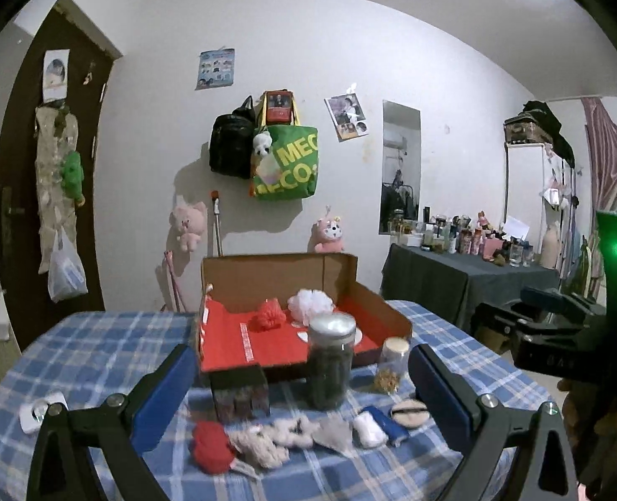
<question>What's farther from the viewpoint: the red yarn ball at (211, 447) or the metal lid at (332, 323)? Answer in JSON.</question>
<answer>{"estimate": "metal lid"}</answer>
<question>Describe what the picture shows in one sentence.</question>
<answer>A robot gripper faces an open cardboard box, jars and assorted small items on a blue checkered cloth in a room with bags and a mirror on the wall.</answer>
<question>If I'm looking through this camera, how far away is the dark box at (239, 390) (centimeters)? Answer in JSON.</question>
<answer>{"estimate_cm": 24.8}</answer>
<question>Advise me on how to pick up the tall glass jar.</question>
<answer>Grip its sides gently and keep it upright.</answer>
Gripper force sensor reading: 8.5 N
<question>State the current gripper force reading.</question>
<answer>8.5 N</answer>
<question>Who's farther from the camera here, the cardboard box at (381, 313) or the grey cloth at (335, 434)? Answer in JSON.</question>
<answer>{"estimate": "cardboard box"}</answer>
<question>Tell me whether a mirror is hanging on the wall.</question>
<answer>Yes, there is a mirror on the wall.</answer>
